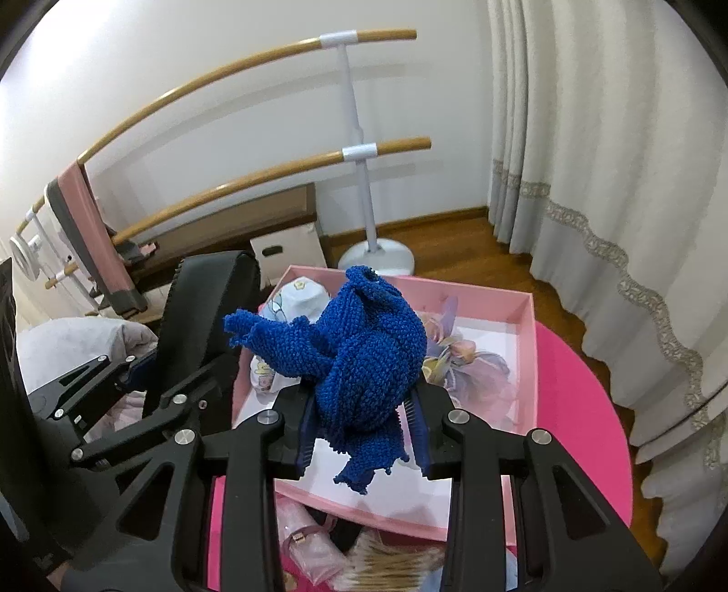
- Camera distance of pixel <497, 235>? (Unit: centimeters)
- 144.4 centimeters.
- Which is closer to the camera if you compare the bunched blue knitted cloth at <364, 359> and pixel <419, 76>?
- The bunched blue knitted cloth at <364, 359>.
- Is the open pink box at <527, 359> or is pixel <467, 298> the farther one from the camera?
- Pixel <467, 298>.
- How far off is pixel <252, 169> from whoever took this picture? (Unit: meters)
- 1.233 meters.
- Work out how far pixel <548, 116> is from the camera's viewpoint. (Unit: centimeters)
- 75.8 centimeters.
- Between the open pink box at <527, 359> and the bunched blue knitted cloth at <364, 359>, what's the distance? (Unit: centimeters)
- 22.2 centimeters.
